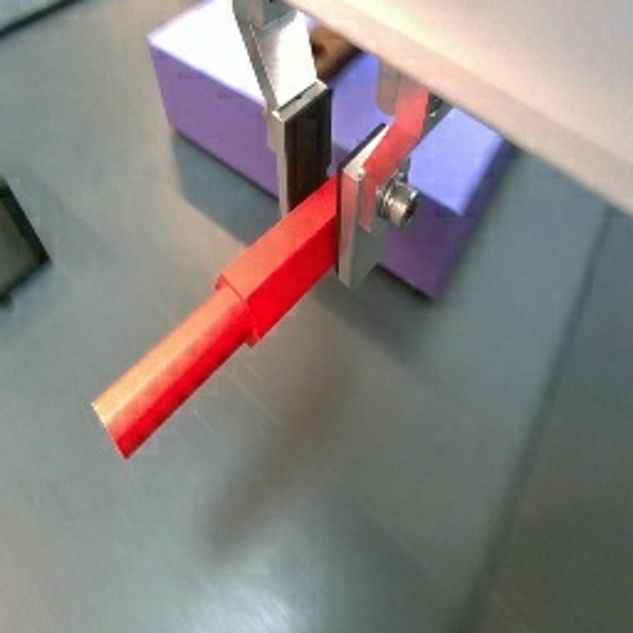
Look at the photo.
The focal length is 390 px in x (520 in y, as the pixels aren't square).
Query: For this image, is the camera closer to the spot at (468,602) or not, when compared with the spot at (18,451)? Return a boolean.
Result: True
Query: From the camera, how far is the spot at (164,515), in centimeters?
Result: The depth is 17.1 cm.
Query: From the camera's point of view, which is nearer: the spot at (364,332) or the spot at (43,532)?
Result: The spot at (43,532) is nearer the lens.
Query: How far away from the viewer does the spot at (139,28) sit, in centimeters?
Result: Approximately 39.4 cm.
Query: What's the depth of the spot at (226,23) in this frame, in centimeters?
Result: It's roughly 27.6 cm from the lens.
